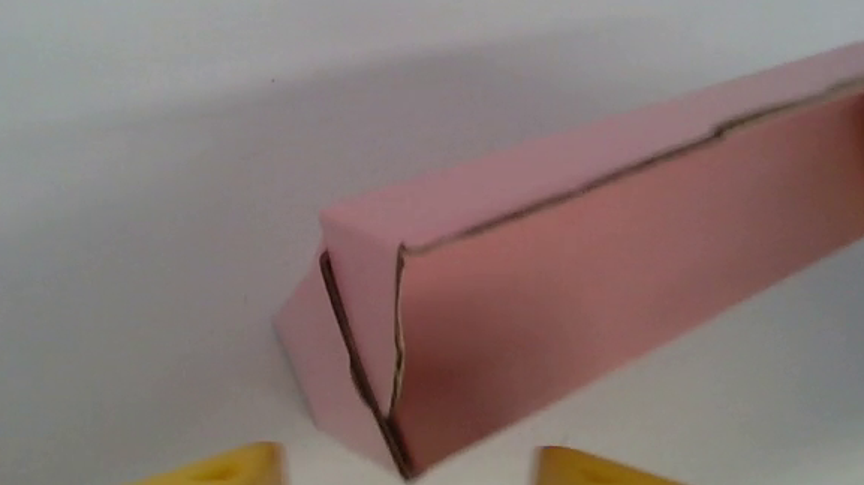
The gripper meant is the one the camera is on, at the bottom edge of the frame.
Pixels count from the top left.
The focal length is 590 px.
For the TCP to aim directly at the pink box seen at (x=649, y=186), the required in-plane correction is 4.5 centimeters to the right and 3.3 centimeters up.
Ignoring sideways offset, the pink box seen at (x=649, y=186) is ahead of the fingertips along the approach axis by 4.4 centimeters.
